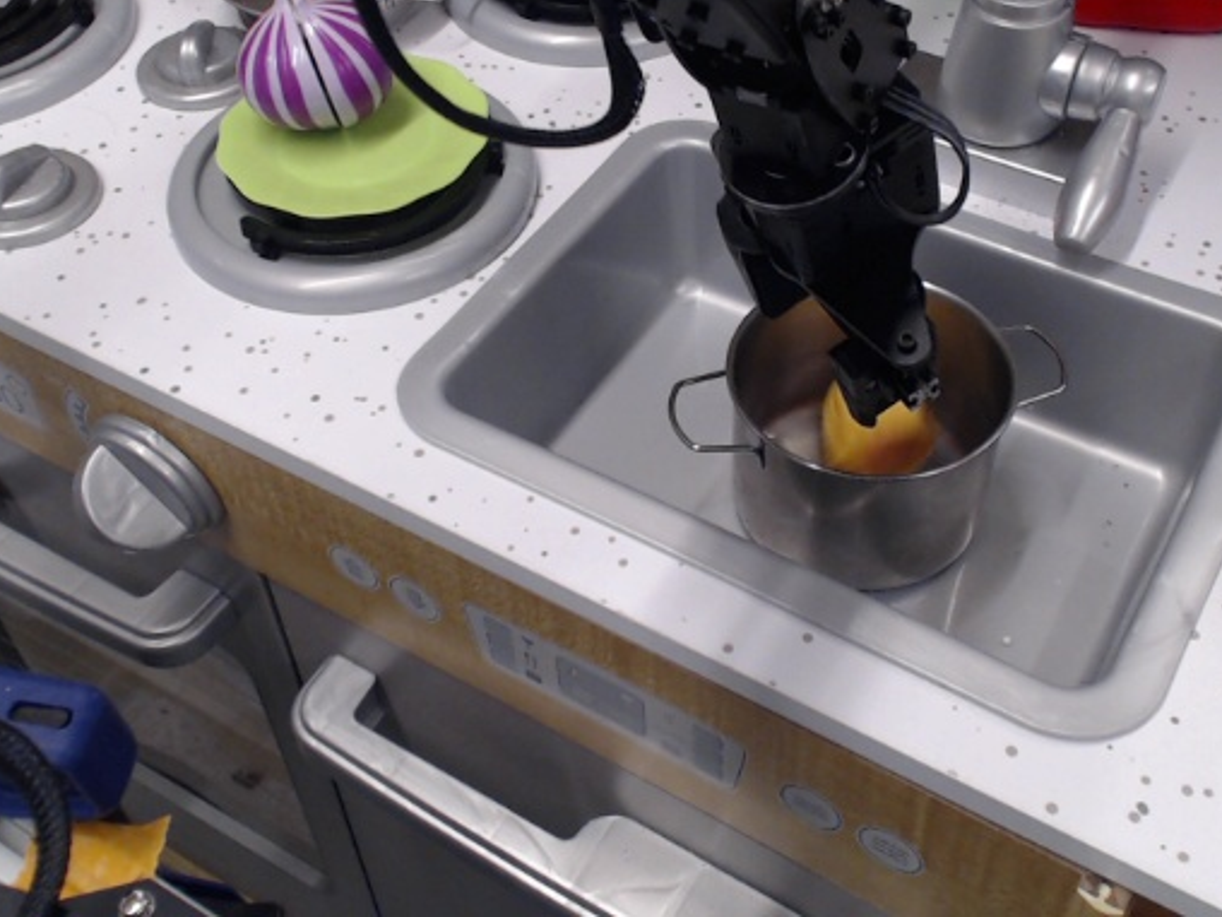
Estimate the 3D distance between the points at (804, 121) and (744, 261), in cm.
11.1
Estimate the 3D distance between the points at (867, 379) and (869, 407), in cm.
1.9
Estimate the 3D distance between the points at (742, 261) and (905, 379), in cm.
7.7
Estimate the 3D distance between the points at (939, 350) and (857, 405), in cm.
3.1
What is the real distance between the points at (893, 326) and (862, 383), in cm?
2.3
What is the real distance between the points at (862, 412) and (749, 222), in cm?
6.8
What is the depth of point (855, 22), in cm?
33.8
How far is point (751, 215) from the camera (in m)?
0.434
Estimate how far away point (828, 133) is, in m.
0.366
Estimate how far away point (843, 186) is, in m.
0.375
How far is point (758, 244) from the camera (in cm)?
45.1
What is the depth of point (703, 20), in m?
0.311
